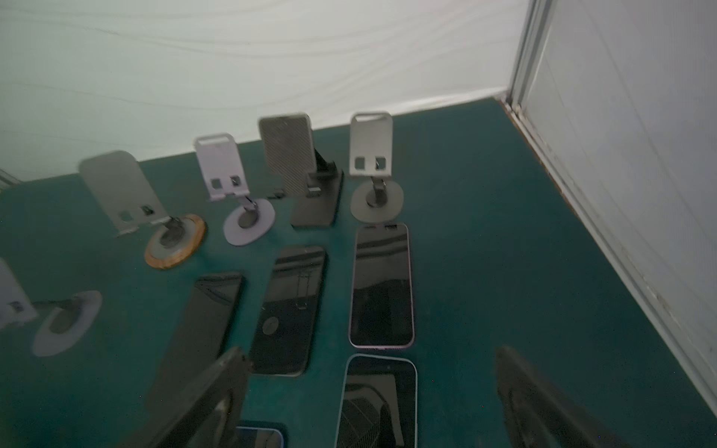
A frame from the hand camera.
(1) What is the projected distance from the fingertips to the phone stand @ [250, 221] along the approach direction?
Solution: 30.5 centimetres
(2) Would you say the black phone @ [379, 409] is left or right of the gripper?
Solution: right
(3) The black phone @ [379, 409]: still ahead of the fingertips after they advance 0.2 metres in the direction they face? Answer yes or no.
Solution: no
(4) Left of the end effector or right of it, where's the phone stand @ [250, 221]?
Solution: left
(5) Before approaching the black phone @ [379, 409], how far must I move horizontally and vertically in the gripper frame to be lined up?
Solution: 1.8 centimetres to the right, then 16.9 centimetres down
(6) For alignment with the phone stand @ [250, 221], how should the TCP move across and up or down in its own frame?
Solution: 18.2 centimetres to the left, then 9.5 centimetres down
